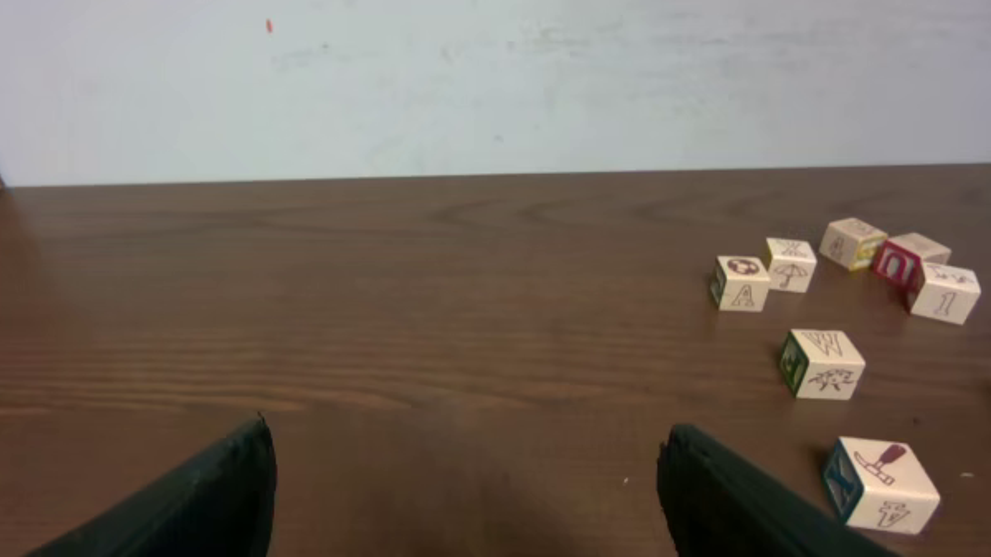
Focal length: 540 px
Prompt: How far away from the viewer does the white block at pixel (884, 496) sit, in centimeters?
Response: Around 23 cm.

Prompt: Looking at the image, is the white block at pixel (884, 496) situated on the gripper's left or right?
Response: Right.

